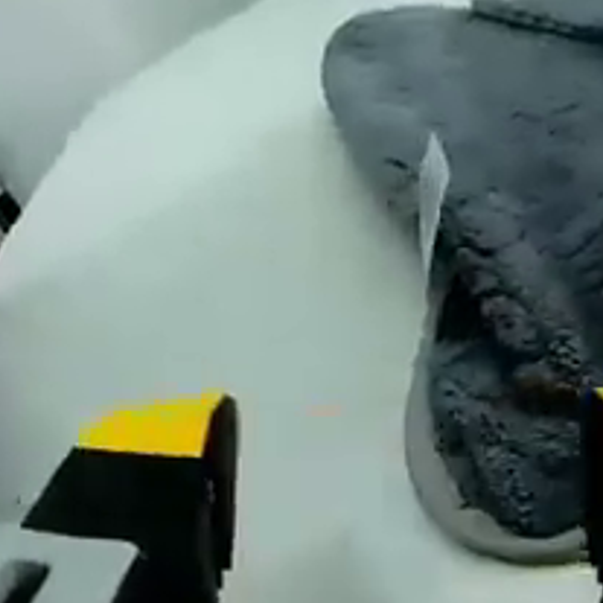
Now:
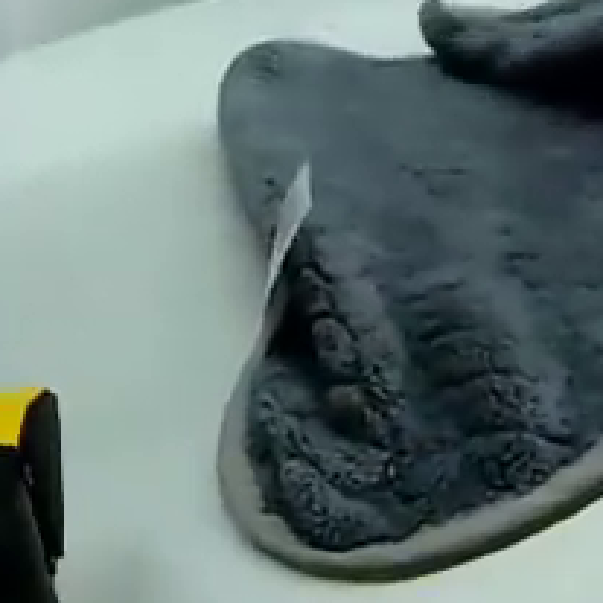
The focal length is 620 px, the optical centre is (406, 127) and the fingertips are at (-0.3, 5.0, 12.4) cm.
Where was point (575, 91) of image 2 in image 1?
out of view
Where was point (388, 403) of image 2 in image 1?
[580, 372]
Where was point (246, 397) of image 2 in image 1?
[426, 388]
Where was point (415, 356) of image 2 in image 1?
[588, 313]
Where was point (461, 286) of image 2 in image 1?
out of view
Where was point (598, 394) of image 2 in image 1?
out of view
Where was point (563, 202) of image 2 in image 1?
out of view
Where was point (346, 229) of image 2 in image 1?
[486, 194]
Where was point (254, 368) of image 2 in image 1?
[429, 356]
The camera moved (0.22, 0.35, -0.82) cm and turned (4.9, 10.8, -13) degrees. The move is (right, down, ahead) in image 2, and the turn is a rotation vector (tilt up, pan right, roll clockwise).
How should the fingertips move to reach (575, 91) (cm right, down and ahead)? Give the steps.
In image 1: out of view, so can't triangulate
Estimated depth ≈ 32.2 cm
Right of the camera ≈ 9.0 cm
Down from the camera ≈ -1.9 cm
Offset = (right, down, depth) - fingertips = (9.0, -1.9, 32.2) - (-0.3, 5.0, 12.4) = (9.3, -6.9, 19.8) cm
Between the fingers? no
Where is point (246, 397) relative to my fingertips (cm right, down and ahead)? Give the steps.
In image 1: (426, 388)
Lens distortion: too large to triangulate
Estimated depth ≈ 14.6 cm
Right of the camera ≈ -4.2 cm
Down from the camera ≈ 7.0 cm
Offset = (right, down, depth) - fingertips = (-4.2, 7.0, 14.6) - (-0.3, 5.0, 12.4) = (-3.9, 2.0, 2.2) cm
Between the fingers? no
